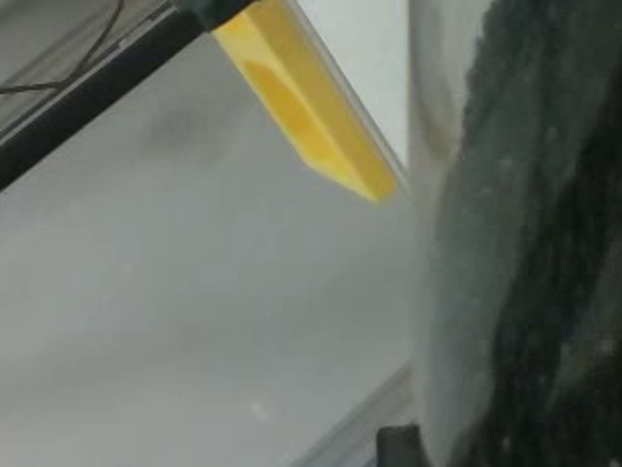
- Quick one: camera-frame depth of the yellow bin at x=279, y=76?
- approximately 0.96 meters
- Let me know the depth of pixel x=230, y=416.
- approximately 1.15 meters
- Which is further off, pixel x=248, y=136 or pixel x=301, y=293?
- pixel x=248, y=136
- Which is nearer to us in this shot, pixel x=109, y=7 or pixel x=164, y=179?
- pixel x=164, y=179
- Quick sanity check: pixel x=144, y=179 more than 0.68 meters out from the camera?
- yes
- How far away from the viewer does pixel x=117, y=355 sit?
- approximately 1.31 meters
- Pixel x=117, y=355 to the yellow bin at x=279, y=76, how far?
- approximately 0.46 meters
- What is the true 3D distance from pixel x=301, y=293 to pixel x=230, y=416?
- approximately 0.15 meters
